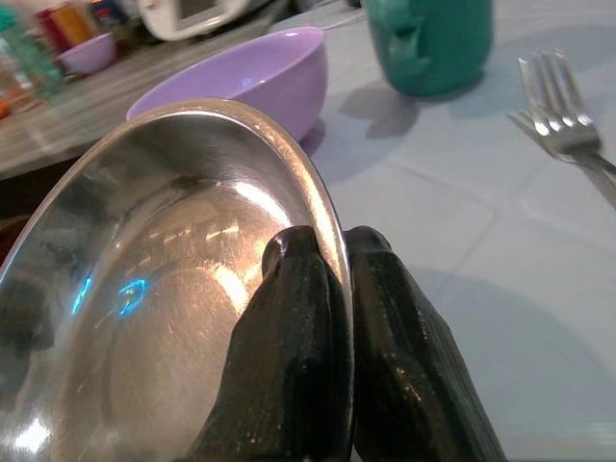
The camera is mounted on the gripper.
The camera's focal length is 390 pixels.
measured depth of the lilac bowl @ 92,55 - 96.9 centimetres
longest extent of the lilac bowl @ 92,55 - 13.5 centimetres
